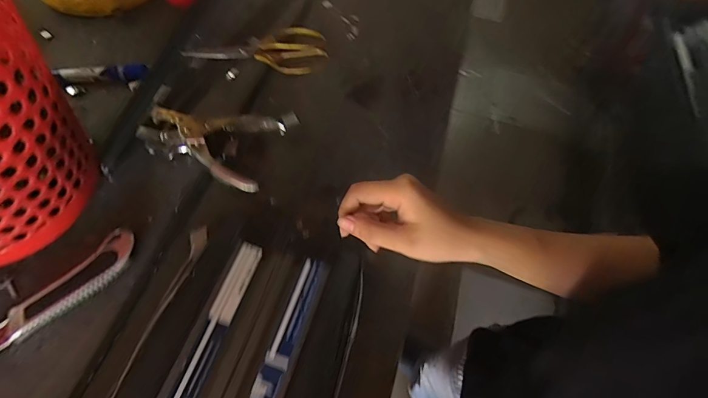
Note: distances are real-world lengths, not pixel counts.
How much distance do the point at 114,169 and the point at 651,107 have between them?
1753 millimetres

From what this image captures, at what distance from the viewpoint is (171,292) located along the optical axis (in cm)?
37.4

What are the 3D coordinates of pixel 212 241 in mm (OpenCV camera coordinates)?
(-148, 45, 404)

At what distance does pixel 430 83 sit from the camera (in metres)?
0.574

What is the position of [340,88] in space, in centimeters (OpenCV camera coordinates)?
(-1.8, -15.3, 53.2)

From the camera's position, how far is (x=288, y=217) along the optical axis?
435 mm

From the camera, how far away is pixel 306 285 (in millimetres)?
371

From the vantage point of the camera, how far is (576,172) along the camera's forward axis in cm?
176.0

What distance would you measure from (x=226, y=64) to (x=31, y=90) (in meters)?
0.255

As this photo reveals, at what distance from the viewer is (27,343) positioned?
0.340 meters

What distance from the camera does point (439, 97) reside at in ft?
1.846

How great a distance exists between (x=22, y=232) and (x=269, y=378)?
9.93 inches

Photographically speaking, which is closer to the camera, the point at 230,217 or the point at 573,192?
the point at 230,217

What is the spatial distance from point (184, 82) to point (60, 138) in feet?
0.640

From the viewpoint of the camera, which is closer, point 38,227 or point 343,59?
point 38,227

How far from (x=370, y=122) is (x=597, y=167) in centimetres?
162.5

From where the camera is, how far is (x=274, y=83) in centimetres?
52.8

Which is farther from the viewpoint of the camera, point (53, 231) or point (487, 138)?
point (487, 138)

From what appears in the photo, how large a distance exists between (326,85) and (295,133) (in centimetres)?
8.9

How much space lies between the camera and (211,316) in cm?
34.8

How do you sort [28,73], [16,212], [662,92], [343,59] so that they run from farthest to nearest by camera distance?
1. [662,92]
2. [343,59]
3. [16,212]
4. [28,73]

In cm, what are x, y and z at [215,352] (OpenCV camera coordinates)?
(-12.1, 13.4, 33.7)

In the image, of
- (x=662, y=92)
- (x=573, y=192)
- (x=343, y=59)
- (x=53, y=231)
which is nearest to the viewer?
(x=53, y=231)
